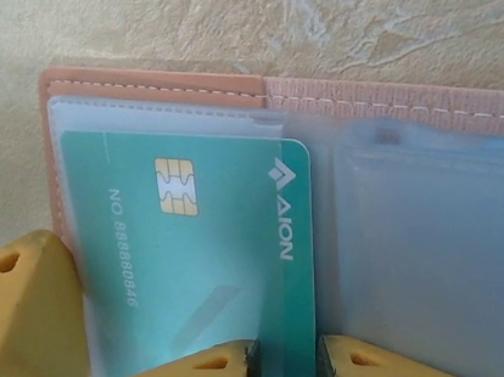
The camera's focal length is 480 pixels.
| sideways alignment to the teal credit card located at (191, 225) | Left 1.9 cm |
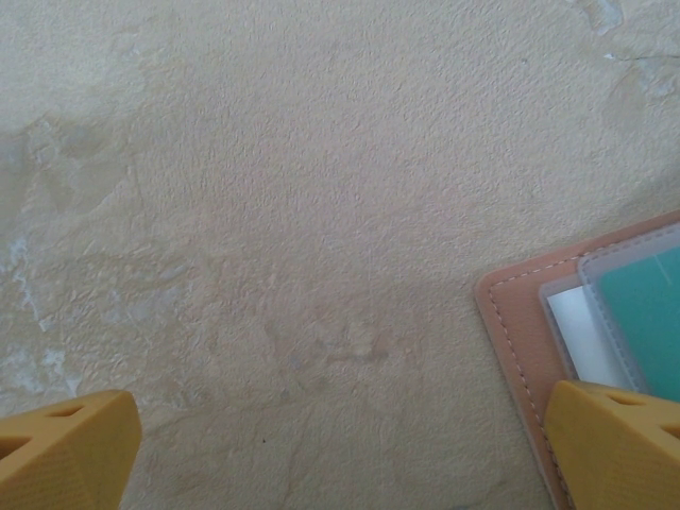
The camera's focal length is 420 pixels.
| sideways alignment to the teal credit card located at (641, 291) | Right 6.9 cm |
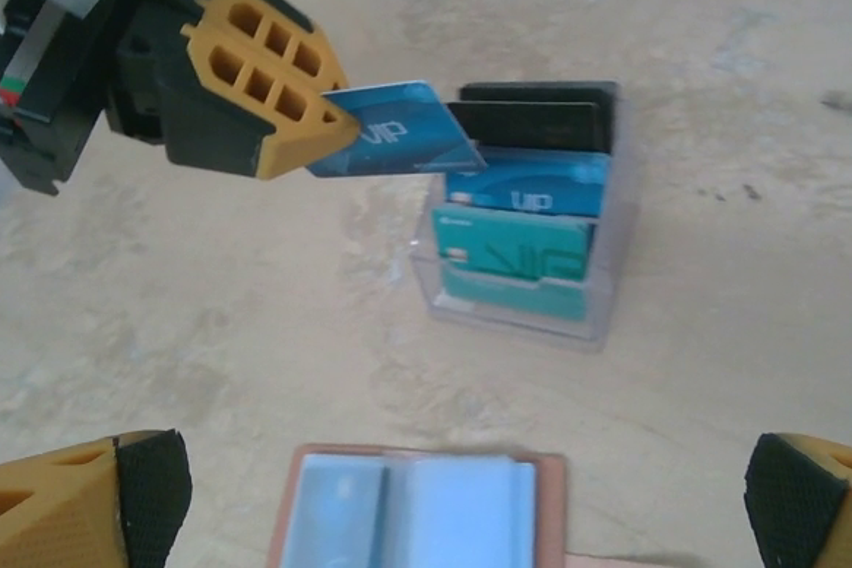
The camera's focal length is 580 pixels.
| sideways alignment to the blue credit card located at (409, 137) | Left 2.1 cm |
